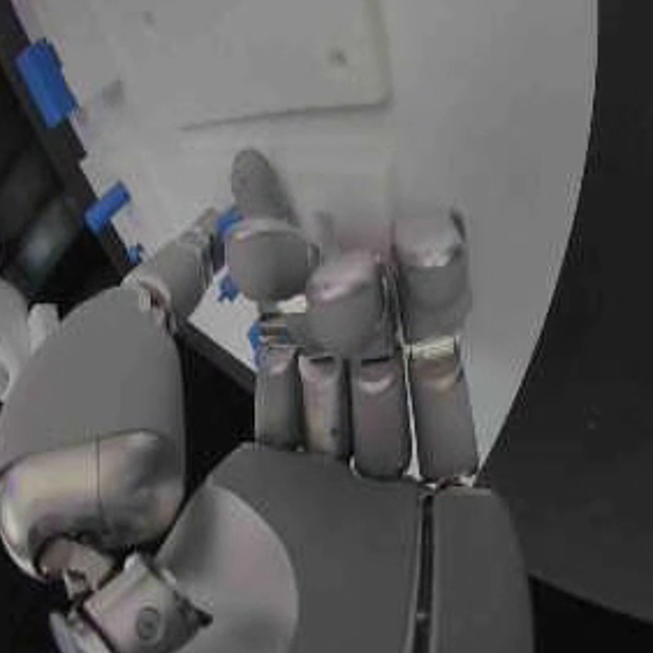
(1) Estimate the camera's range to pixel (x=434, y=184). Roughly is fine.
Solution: Estimated at 9 centimeters.
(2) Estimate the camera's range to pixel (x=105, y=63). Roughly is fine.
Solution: Estimated at 12 centimeters.
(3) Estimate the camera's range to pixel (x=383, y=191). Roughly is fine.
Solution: Estimated at 9 centimeters.
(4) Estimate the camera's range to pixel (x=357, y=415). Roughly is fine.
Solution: Estimated at 9 centimeters.
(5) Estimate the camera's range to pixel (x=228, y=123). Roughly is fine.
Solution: Estimated at 12 centimeters.
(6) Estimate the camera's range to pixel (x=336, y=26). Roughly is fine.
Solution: Estimated at 6 centimeters.
